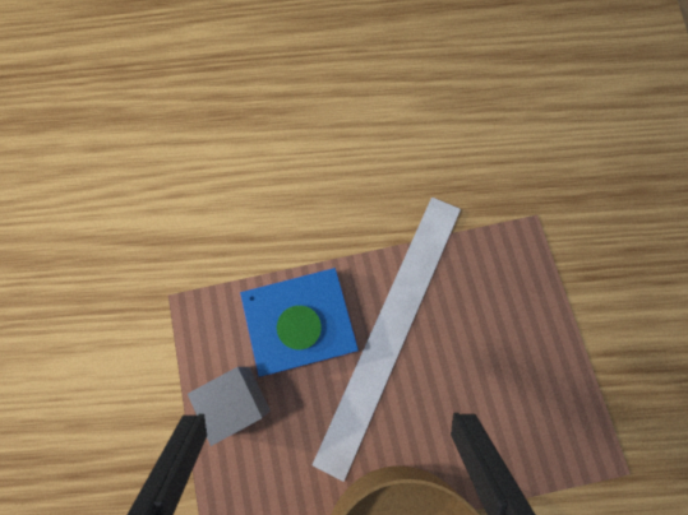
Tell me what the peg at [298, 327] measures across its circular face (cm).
4.0
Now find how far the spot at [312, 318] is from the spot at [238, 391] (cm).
8.9
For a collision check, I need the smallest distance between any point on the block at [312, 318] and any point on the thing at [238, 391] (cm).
0.7
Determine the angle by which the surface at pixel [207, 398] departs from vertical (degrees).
90
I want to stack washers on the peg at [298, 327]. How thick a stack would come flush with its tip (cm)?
0.7
